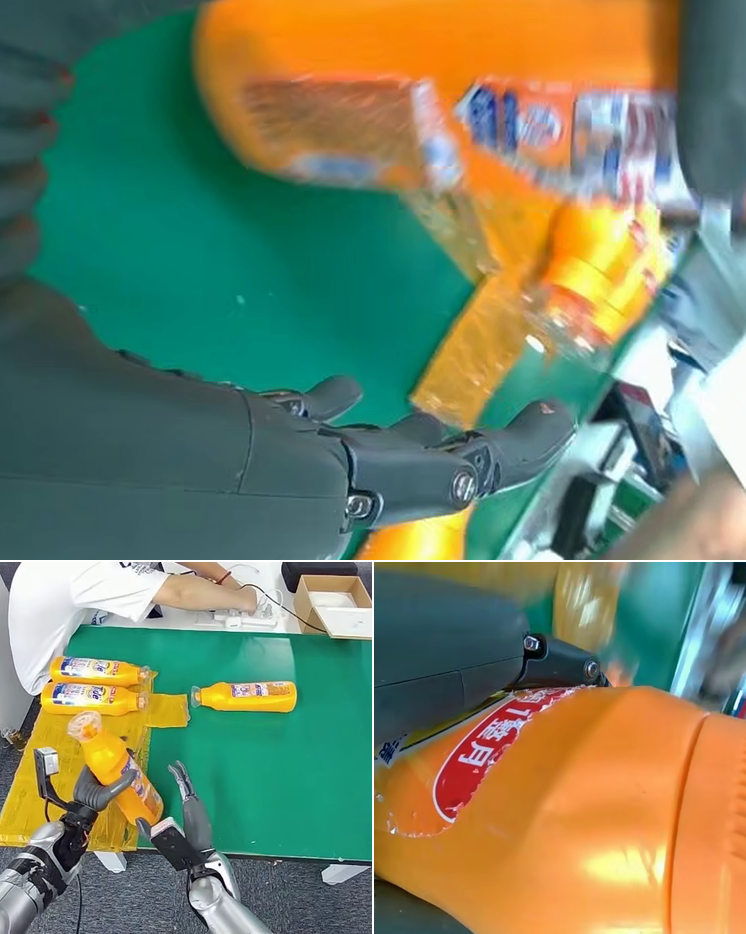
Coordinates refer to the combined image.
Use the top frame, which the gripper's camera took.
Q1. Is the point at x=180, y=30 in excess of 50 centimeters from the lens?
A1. Nope.

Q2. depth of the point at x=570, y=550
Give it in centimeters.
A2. It's 81.1 centimeters away.

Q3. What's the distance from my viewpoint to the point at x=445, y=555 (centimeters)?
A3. The point at x=445, y=555 sits about 41.5 centimeters away.

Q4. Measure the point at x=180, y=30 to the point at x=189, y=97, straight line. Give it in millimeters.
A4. Best guess: 24 millimeters.

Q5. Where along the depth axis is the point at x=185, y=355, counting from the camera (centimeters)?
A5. The point at x=185, y=355 sits about 27.8 centimeters away.

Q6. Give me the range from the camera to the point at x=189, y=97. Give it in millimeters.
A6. 227 millimeters from the camera.

